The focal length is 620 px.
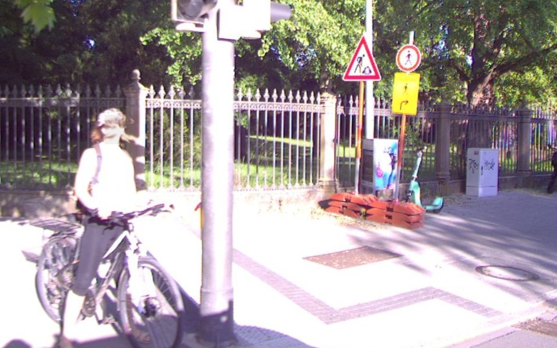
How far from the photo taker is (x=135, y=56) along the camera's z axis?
2562 centimetres

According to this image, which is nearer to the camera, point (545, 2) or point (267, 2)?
point (267, 2)

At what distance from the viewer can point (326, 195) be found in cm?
1137

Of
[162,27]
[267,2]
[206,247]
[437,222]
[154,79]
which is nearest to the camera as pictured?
[267,2]

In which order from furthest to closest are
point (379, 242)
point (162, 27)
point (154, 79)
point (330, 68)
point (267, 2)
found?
1. point (154, 79)
2. point (330, 68)
3. point (162, 27)
4. point (379, 242)
5. point (267, 2)

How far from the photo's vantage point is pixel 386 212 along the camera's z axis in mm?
10138

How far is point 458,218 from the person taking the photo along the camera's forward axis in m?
10.8

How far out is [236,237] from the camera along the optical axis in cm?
861

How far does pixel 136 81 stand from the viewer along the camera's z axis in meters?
28.7

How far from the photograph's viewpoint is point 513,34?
23.3 metres

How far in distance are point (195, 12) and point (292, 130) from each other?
6.65 m

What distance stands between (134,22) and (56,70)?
40.3 ft

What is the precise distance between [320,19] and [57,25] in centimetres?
784

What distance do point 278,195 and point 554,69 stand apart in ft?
49.7

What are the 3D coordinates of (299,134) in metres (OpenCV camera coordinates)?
(0.35, -0.68, 11.09)

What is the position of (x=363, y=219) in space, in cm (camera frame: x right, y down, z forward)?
(137, 70, 1025)

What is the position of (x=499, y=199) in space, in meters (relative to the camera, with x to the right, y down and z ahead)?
(4.68, 0.50, 13.51)

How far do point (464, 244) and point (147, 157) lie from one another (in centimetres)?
2212

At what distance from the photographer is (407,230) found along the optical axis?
954 cm

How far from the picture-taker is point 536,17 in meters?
15.8

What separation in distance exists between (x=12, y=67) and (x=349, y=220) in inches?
948

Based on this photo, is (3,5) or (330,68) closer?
(330,68)

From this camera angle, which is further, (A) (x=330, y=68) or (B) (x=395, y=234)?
(A) (x=330, y=68)
